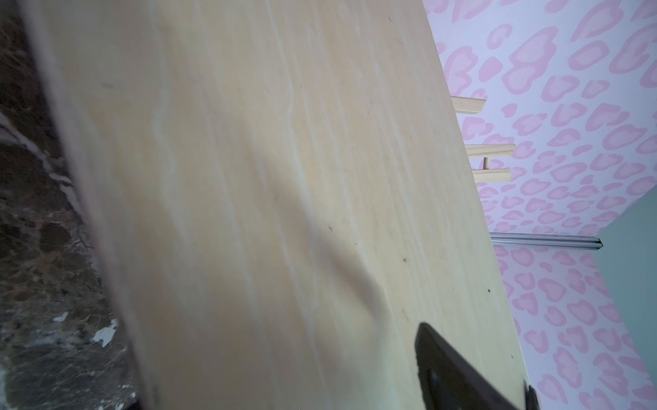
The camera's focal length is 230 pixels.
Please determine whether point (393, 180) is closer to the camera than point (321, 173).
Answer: No
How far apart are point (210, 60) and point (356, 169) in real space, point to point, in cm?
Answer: 7.2
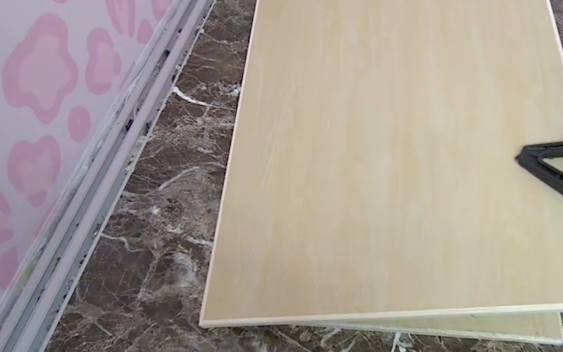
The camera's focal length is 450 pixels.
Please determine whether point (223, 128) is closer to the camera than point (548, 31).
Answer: No
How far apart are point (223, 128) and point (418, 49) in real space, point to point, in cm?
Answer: 20.1
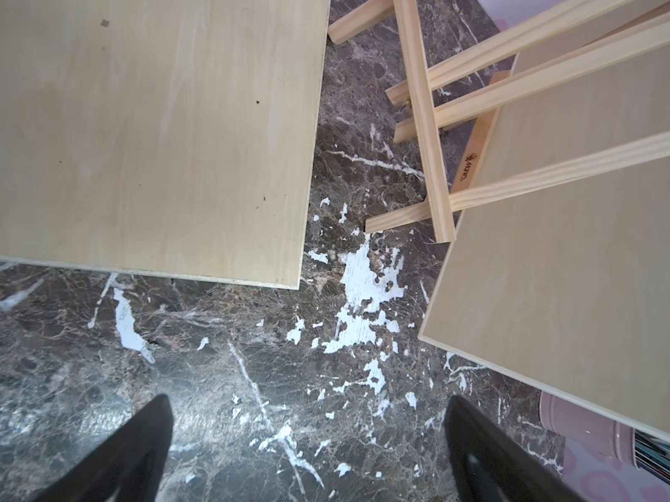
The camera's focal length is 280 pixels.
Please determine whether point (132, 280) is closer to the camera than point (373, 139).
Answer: Yes
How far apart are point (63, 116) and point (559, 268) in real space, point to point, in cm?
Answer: 38.0
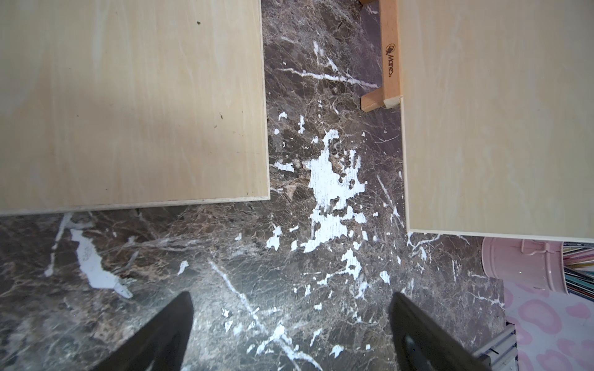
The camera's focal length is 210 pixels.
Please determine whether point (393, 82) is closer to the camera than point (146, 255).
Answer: No
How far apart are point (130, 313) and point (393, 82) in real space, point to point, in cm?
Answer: 33.2
